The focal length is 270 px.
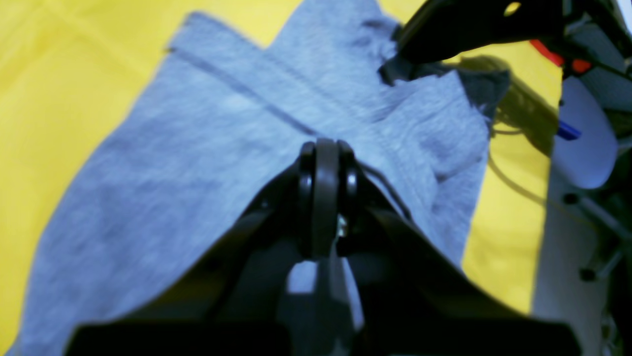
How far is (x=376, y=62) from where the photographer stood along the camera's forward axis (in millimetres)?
251

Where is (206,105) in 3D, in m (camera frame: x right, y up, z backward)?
(-0.076, 0.051, -0.189)

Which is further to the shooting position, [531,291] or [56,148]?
[531,291]

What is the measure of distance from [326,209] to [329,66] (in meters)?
0.178

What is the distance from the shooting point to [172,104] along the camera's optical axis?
182mm

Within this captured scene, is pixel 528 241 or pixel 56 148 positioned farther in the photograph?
pixel 528 241

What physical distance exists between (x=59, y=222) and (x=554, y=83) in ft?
1.770

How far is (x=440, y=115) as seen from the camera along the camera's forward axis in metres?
0.207

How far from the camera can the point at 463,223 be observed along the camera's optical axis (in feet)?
0.690

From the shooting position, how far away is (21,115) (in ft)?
0.493

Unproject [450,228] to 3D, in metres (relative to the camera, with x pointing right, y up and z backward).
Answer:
(0.104, -0.039, -0.206)

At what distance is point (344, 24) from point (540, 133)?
10.57 inches

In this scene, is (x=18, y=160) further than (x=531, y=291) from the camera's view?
No

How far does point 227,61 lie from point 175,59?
3.6cm

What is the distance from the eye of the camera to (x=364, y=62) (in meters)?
0.248

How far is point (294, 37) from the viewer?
0.236 metres

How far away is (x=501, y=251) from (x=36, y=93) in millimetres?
355

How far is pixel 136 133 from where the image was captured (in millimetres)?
169

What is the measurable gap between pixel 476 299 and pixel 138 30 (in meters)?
0.256

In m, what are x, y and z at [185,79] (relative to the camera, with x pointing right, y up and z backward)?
(-0.092, 0.070, -0.193)

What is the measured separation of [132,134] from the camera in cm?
16.8
